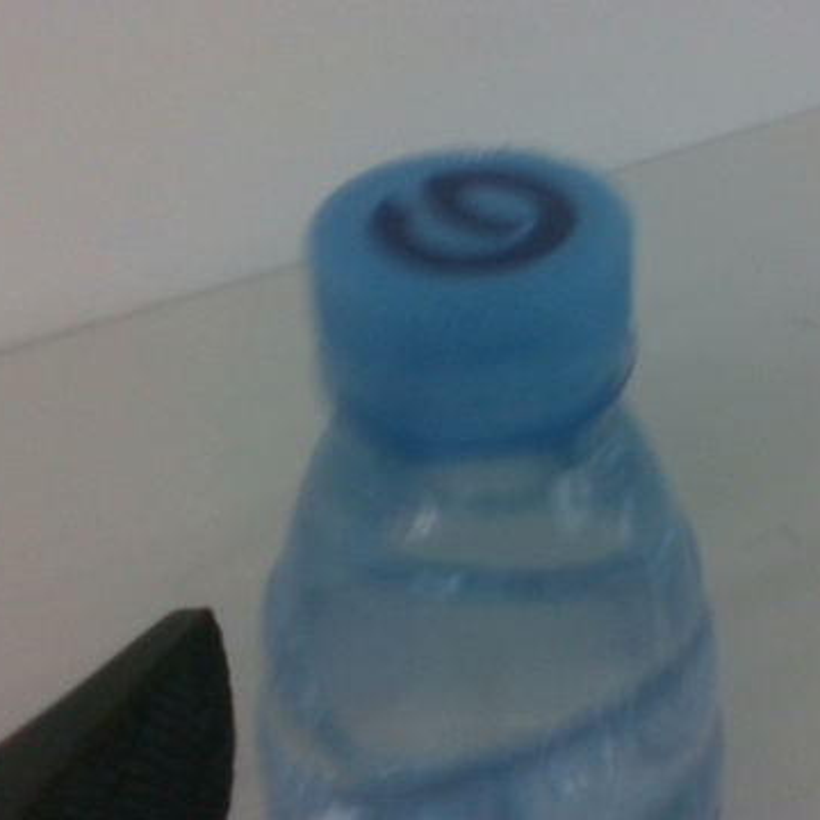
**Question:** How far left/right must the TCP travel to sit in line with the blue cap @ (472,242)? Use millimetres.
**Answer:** Left by 21 millimetres.

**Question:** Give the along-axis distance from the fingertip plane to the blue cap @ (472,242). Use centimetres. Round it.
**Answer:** 33 centimetres.

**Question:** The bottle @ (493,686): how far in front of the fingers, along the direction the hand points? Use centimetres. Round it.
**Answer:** 12 centimetres.

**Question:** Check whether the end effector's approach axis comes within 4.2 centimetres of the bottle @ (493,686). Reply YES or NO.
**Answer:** NO.

